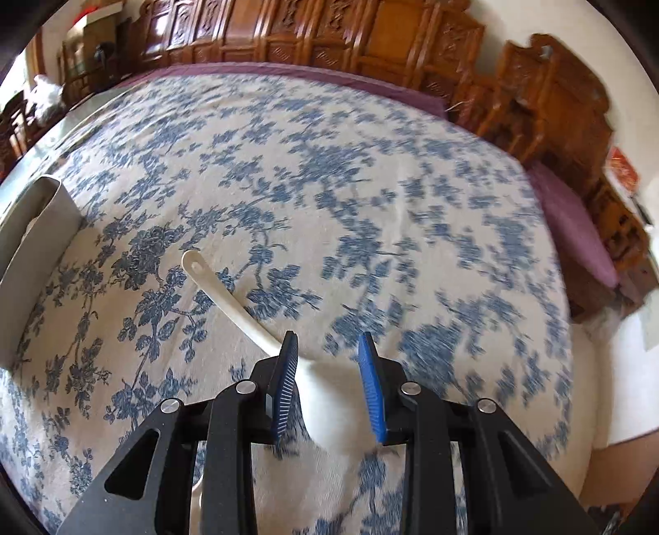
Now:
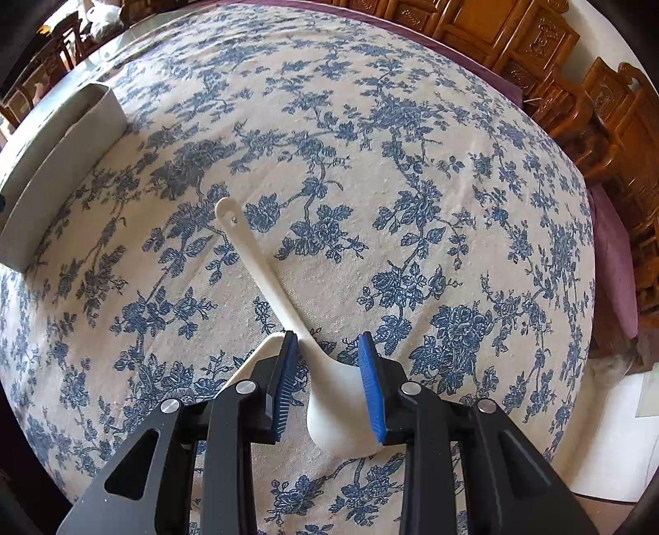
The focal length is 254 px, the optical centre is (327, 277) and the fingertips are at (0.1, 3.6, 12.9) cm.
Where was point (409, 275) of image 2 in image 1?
[366, 313]
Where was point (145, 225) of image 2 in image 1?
[116, 316]
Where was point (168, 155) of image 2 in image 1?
[124, 246]
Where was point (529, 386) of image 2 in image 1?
[517, 374]
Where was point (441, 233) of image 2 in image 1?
[387, 265]
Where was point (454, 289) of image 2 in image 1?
[413, 312]
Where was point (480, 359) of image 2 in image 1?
[457, 367]
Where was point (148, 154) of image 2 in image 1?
[106, 247]
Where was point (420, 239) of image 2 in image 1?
[368, 277]
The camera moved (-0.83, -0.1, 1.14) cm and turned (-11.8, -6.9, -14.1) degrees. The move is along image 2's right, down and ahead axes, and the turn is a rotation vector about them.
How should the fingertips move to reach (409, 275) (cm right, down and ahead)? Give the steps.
In image 1: (366, 313)
Lens distortion: too large to triangulate
Depth ≈ 15.5 cm
Right of the camera ≈ 5.2 cm
Down from the camera ≈ -0.1 cm
From the fingertips = (right, down, depth) - fingertips = (5.2, -0.1, 15.5) - (0.1, 3.6, 12.9) = (5.1, -3.7, 2.6) cm
Is that point where the fingertips would close? no
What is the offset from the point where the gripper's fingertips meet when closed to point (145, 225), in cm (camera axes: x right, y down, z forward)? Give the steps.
In image 1: (116, 316)
Lens distortion: too large to triangulate
Depth ≈ 14.2 cm
Right of the camera ≈ -12.8 cm
Down from the camera ≈ -3.7 cm
From the fingertips = (right, down, depth) - fingertips = (-12.8, -3.7, 14.2) - (0.1, 3.6, 12.9) = (-12.9, -7.3, 1.3) cm
Is that point where the fingertips would close? no
